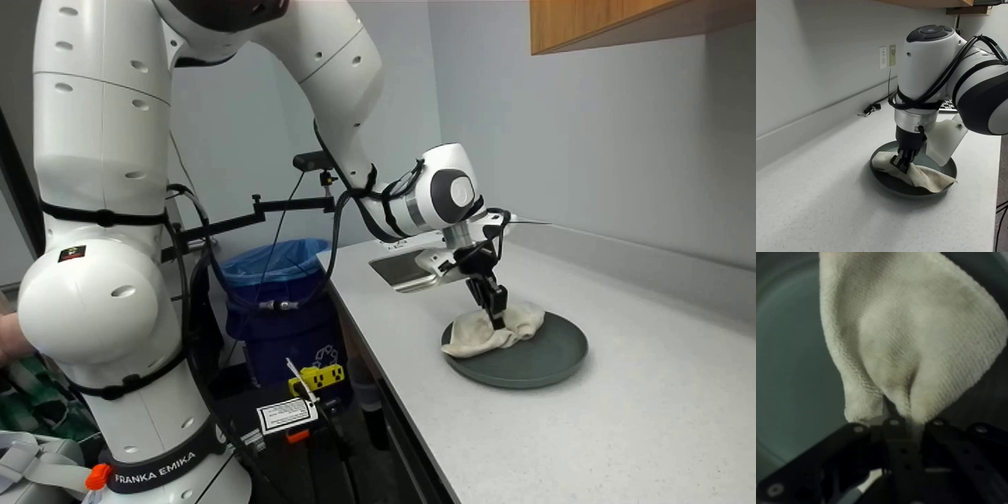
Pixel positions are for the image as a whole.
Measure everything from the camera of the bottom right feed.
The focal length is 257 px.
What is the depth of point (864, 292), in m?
0.154
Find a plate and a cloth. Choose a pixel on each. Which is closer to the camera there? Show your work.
Plate: at (785, 357), depth ≈ 20.6 cm
Cloth: at (900, 329), depth ≈ 15.3 cm
Compare the depths: 15.3 < 20.6
Closer to the camera: cloth
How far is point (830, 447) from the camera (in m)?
0.107
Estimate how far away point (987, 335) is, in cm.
13.3
